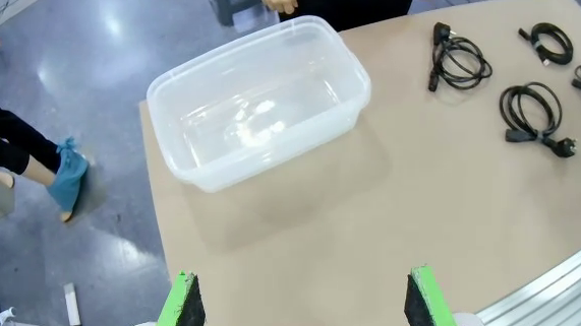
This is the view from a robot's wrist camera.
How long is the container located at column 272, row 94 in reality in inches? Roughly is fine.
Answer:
close to 13 in
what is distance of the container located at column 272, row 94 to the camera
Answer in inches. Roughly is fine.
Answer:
It's 26 in away.
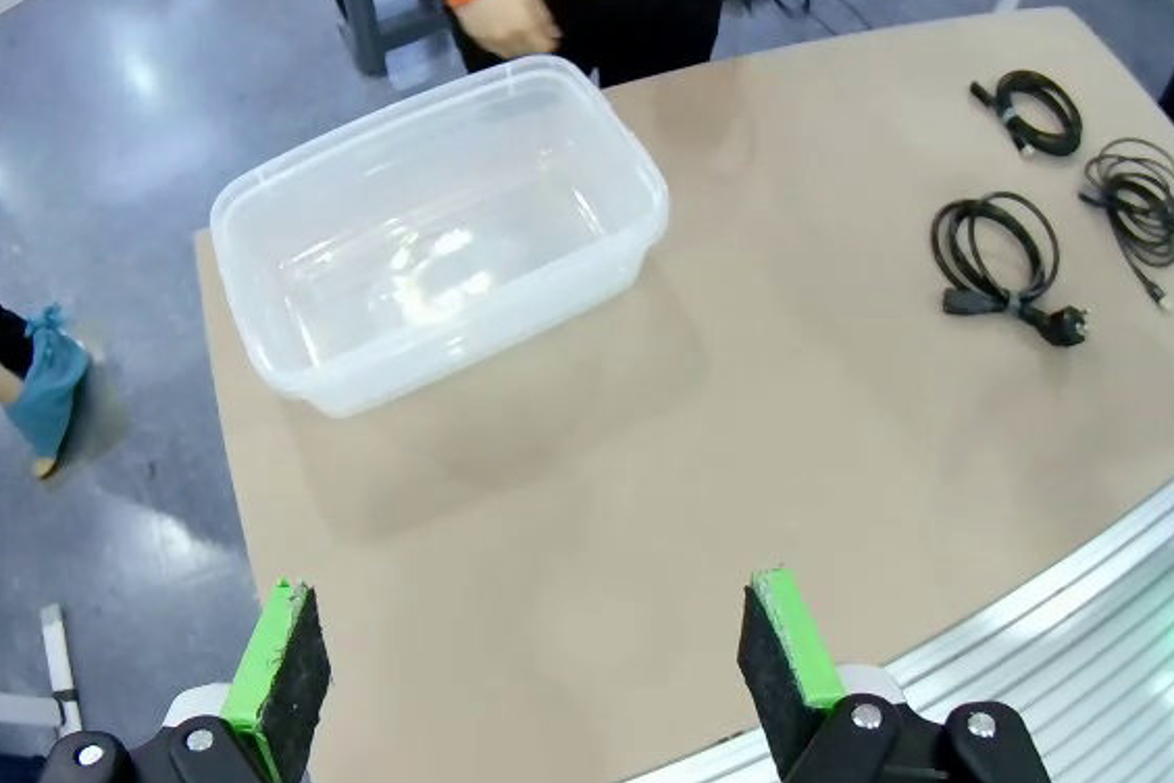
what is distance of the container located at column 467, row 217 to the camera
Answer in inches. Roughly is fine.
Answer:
It's 26 in away.
